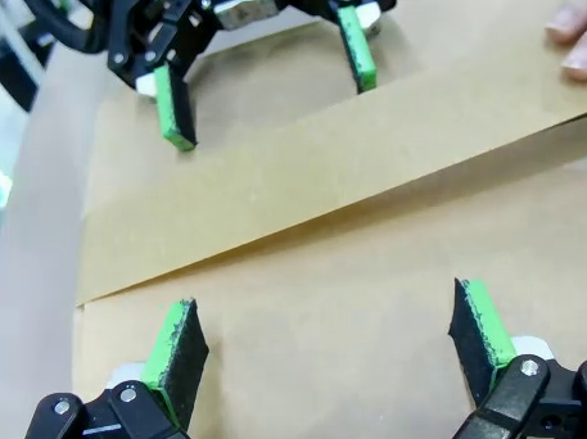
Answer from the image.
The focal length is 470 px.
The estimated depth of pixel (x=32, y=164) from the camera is 0.427 meters.
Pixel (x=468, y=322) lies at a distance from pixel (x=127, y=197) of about 0.162 meters.
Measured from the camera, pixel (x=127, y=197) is 0.213 meters away.
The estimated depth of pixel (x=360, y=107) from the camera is 0.191 meters.
